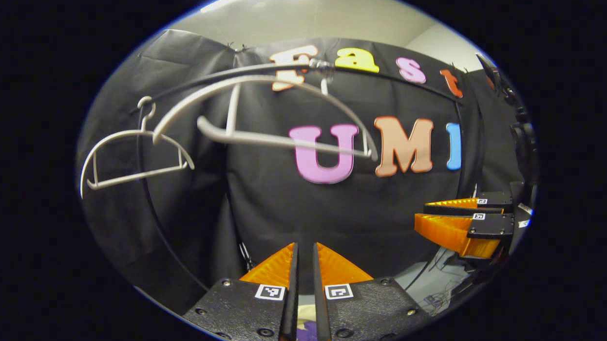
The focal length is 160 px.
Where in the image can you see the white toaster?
I can't answer that: there isn't a white toaster in the photo.

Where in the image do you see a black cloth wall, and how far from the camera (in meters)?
(x=335, y=211), 0.632 m

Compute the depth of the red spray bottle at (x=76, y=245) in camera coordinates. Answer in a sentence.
I can't spot any red spray bottle.

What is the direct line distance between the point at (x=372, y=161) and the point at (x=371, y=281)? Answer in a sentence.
From the point at (x=372, y=161) to the point at (x=371, y=281) it is 0.601 m.

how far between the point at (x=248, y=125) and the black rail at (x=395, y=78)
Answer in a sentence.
The point at (x=248, y=125) and the black rail at (x=395, y=78) are 0.645 m apart.

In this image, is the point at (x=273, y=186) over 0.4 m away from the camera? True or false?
True

